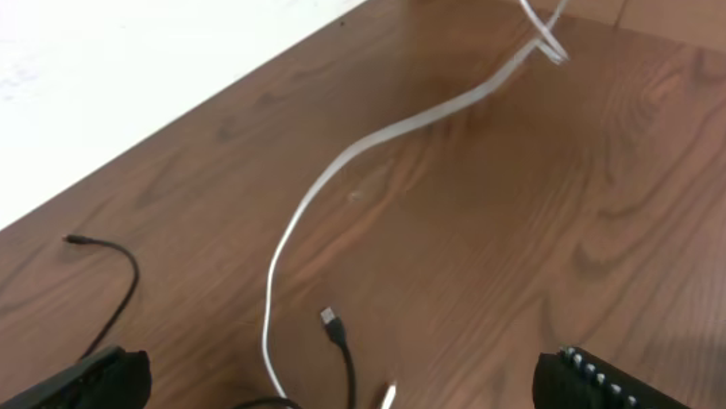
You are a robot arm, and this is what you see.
Depth estimate for the spot at (186,10), please. Reply in plain English. -> Estimated at 56.9 cm.
Would the spot at (667,141) be more than 99 cm from the camera in this shot? -> no
Do you think the spot at (343,212) or the spot at (289,119) is closer to the camera? Reply in plain English. -> The spot at (343,212), by the look of it.
What is the direct line distance between the spot at (482,132) and the spot at (667,141)? Reply in plain English. -> approx 21.6 cm
Is the distance from the camera to the spot at (405,343) greater than the distance to the spot at (482,132)? -> no
Report the depth value at the spot at (92,325). Reply in plain English. -> The camera is 40.5 cm from the spot at (92,325).
Distance between the spot at (405,343) and the spot at (186,10) please
Reply in plain English. -> About 49.9 cm.
The spot at (343,212) is how far from the spot at (289,119)? Reply in plain English. -> Approximately 19.1 cm.
